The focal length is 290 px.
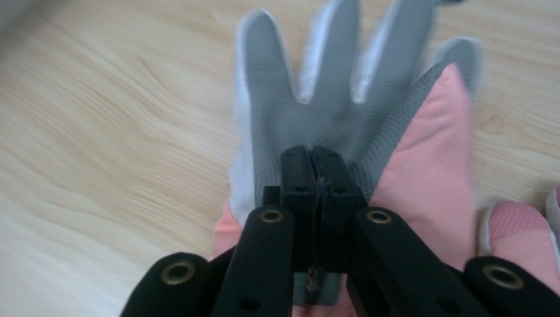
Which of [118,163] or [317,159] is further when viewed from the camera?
[118,163]

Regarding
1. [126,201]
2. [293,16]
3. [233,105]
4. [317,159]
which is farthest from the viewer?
[293,16]

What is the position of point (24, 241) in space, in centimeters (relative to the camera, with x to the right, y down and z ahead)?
(-14.0, 4.5, 15.6)

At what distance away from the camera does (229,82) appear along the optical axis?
19.0 cm

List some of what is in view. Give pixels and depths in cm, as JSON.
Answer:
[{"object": "glove", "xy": [344, 85], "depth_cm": 17.9}]

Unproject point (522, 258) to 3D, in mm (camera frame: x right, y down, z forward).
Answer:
(94, 39, 111)

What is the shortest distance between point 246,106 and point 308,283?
0.104 meters

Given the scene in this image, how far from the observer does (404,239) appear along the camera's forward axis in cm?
6.3

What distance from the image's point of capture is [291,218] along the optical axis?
2.80 inches

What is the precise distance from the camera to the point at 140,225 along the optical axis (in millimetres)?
155

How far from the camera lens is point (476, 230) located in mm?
124

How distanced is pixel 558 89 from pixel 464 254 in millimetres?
137

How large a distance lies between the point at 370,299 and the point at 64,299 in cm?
15.5

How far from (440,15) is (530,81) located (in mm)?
72

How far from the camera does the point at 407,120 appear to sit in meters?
0.146

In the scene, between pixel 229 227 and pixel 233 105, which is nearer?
pixel 229 227

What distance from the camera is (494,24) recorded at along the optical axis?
7.66 inches

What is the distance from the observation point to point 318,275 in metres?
0.084
